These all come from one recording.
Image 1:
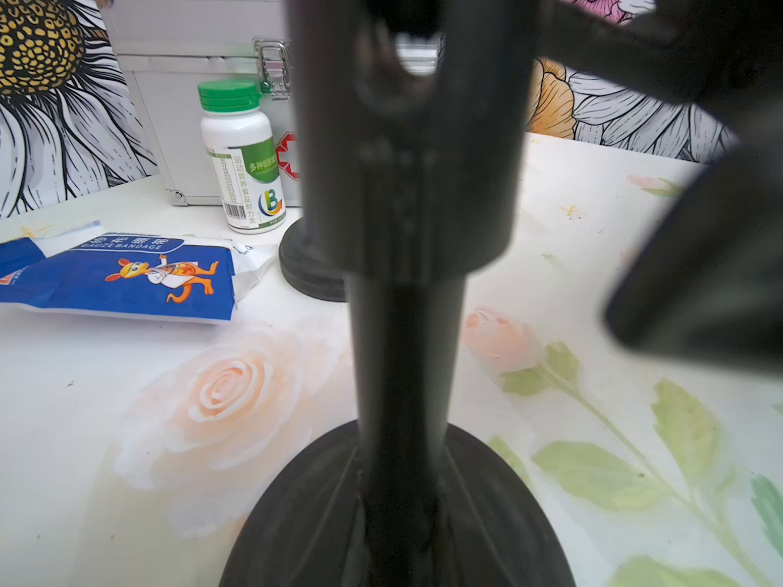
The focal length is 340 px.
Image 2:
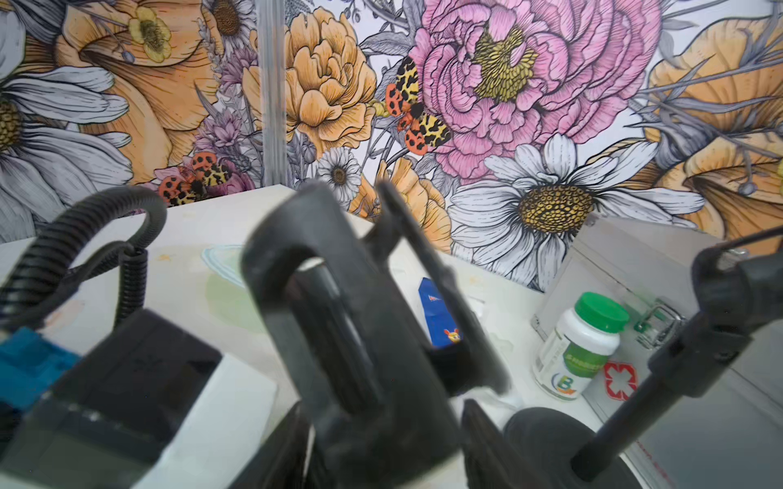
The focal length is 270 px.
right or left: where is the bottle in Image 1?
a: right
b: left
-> b
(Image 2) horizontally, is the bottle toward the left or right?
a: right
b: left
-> a
